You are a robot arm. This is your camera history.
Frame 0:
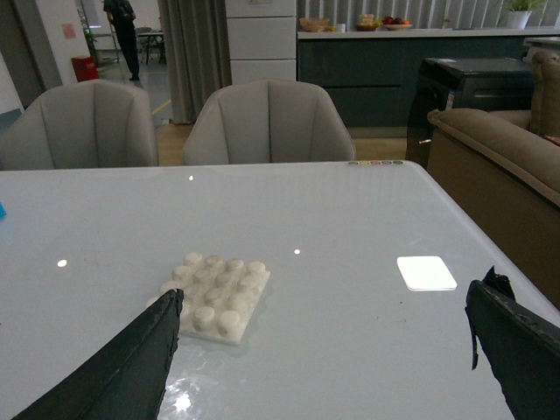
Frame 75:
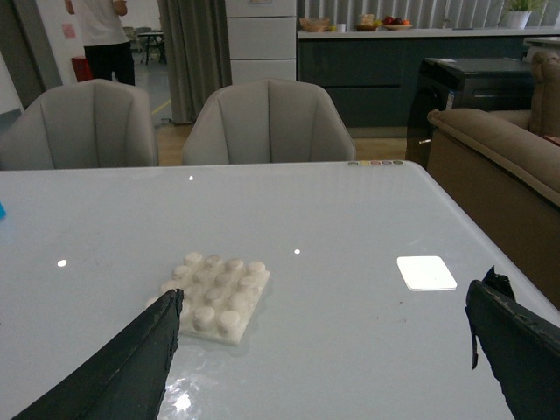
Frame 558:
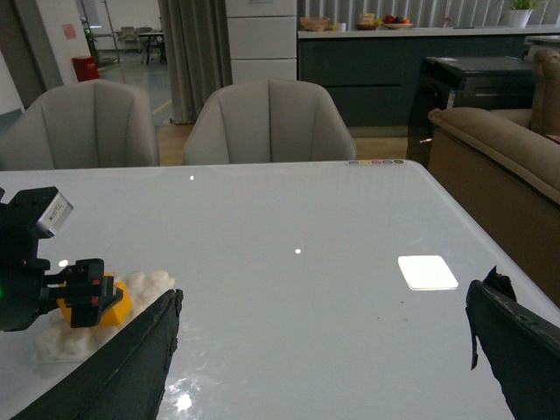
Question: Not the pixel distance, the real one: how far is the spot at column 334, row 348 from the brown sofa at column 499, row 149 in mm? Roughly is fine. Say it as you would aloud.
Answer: One thousand fifty-six millimetres

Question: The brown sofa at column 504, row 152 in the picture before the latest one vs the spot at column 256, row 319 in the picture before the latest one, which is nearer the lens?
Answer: The spot at column 256, row 319 in the picture before the latest one

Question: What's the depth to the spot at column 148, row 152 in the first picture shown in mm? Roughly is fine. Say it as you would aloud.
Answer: Nine hundred fifty-three millimetres

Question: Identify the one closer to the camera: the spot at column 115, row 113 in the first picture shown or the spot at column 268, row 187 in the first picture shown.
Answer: The spot at column 268, row 187 in the first picture shown

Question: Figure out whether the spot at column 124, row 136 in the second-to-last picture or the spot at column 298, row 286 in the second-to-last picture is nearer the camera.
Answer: The spot at column 298, row 286 in the second-to-last picture

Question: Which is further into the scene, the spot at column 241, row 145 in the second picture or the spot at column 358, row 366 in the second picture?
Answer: The spot at column 241, row 145 in the second picture

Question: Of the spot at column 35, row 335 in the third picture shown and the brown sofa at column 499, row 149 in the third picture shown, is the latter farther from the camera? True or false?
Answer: True

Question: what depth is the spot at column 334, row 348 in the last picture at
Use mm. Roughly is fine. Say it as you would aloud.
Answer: Three hundred ninety-nine millimetres

